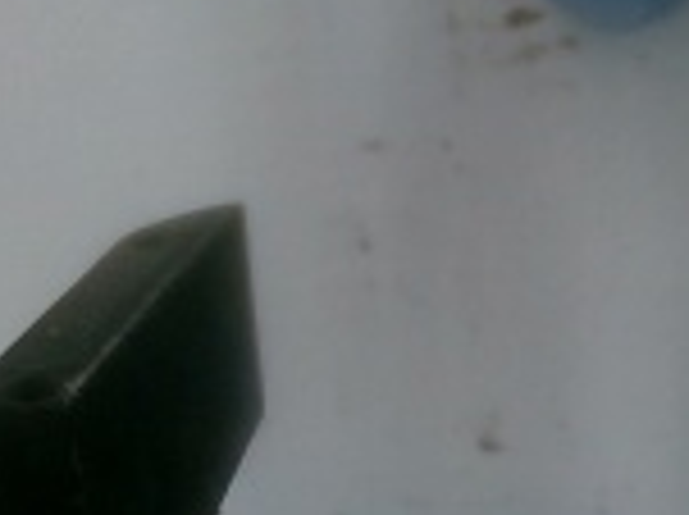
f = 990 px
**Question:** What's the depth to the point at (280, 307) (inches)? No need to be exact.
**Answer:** About 13 inches

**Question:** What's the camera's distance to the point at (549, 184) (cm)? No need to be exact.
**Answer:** About 30 centimetres

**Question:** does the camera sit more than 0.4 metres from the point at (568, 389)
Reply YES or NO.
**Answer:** NO

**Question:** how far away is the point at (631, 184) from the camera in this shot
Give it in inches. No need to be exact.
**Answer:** About 11 inches

